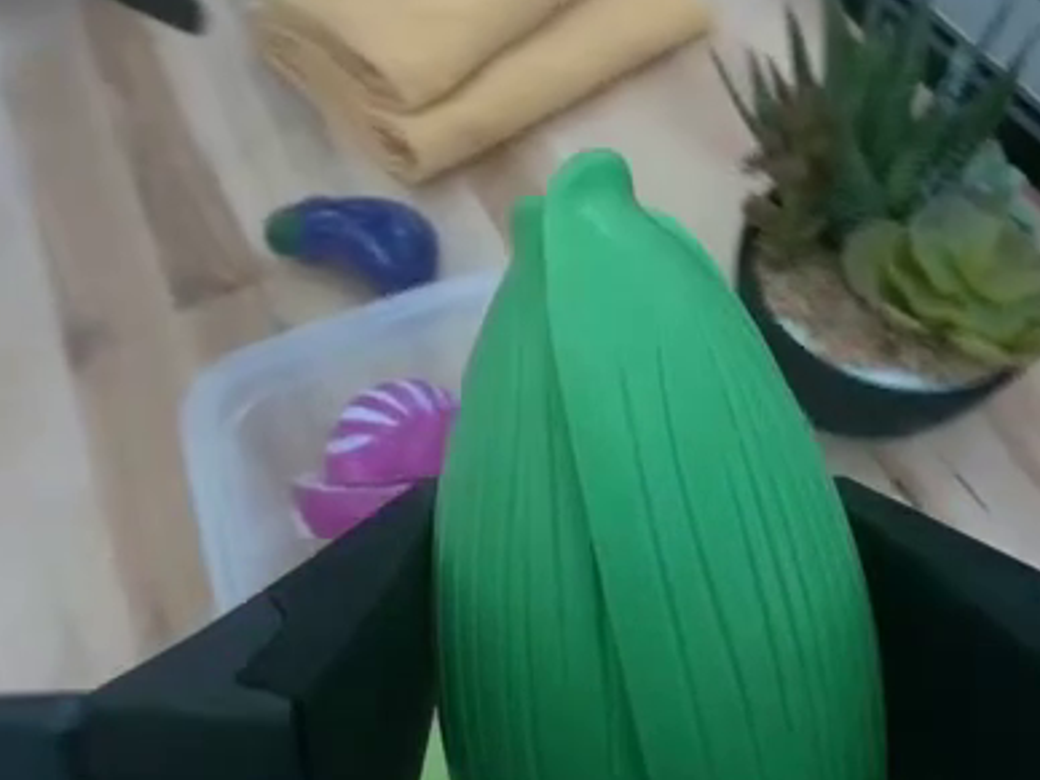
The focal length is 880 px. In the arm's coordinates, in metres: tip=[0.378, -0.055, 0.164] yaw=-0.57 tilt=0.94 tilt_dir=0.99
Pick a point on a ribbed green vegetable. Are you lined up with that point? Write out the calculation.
Ribbed green vegetable: pixel (644, 542)
Spot straight below the gripper: (634, 511)
Error right in the picture ≈ -0.003 m
Error up in the picture ≈ -0.016 m
Picture right, in the arm's axes = (cos(yaw), sin(yaw)) = (cos(-0.57), sin(-0.57)) = (0.842, -0.540)
Picture up, in the arm's axes = (-sin(yaw), cos(yaw)) = (0.540, 0.842)
Move = error right × picture right + error up × picture up = -0.003 × (0.842, -0.540) + (-0.016) × (0.540, 0.842) = (-0.011, -0.012) m
New position = tip + move = (0.378, -0.055) + (-0.011, -0.012) = (0.367, -0.067) m
Length of the move = √((-0.011)² + (-0.012)²) = 0.016 m
Lined up (within 0.02 m)? 0.016 < 0.02, so yes
